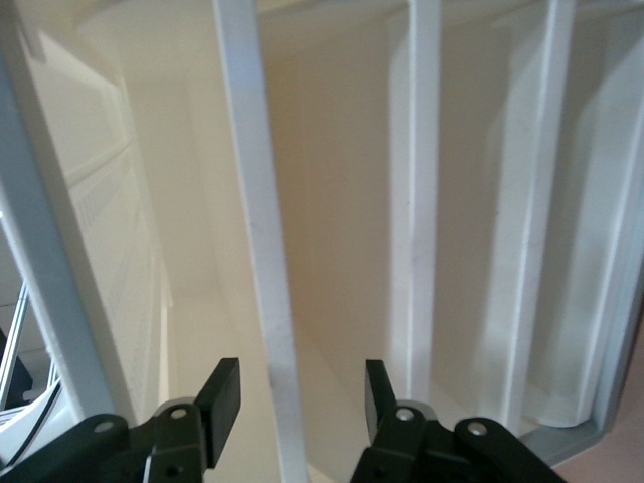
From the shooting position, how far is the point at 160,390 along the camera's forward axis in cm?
26.5

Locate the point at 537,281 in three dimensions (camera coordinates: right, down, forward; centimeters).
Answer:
(10.9, 1.8, 19.9)

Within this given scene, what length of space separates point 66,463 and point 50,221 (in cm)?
6.7

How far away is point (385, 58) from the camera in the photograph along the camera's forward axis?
0.158 metres

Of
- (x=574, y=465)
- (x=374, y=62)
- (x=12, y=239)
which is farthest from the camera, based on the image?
(x=574, y=465)

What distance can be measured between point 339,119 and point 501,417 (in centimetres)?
20.0

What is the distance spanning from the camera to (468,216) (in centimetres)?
22.2

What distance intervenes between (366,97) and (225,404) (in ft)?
0.477

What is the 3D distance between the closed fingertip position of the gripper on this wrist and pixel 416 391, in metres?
0.062

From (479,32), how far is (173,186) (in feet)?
1.259

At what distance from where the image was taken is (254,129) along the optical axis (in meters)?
0.111

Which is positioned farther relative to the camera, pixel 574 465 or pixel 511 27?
pixel 574 465

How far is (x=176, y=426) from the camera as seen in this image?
0.109 meters

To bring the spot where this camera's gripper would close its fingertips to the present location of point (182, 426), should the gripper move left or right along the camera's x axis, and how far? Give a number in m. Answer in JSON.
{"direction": "left", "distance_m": 0.030}

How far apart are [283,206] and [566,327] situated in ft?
0.860

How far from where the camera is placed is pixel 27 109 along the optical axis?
4.33 inches

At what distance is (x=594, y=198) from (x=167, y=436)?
0.246 meters

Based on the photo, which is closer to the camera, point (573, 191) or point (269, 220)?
point (269, 220)

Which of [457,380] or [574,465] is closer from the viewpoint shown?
[457,380]

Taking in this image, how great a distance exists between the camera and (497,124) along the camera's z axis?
194mm

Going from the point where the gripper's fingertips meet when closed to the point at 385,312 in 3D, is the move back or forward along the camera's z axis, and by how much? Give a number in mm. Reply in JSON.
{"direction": "forward", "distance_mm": 39}

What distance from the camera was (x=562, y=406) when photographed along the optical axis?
26.4cm

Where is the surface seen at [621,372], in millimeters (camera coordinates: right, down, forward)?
(188, 81, 246)

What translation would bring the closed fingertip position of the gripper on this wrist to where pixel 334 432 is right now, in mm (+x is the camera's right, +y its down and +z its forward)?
(17, 71, 114)

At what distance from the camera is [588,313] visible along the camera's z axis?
24.0 centimetres

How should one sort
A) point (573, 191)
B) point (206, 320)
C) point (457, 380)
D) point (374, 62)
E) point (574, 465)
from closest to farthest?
point (374, 62)
point (573, 191)
point (457, 380)
point (574, 465)
point (206, 320)

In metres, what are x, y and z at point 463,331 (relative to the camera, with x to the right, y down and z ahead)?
(0.086, 0.053, 0.242)
